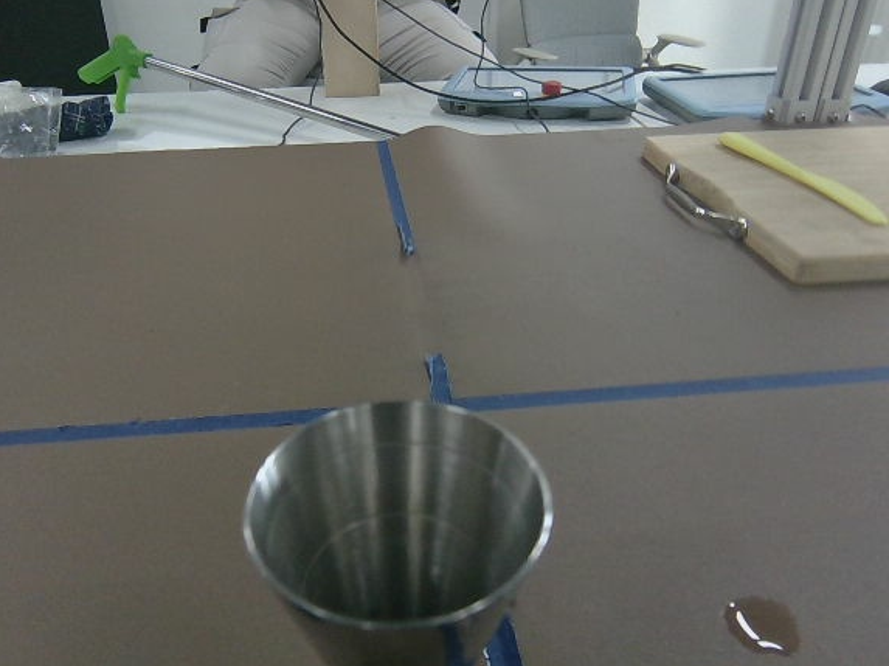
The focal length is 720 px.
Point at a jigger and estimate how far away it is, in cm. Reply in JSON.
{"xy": [397, 517], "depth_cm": 13.8}
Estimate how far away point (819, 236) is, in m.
0.423
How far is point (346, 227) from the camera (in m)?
0.494
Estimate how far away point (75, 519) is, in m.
0.268
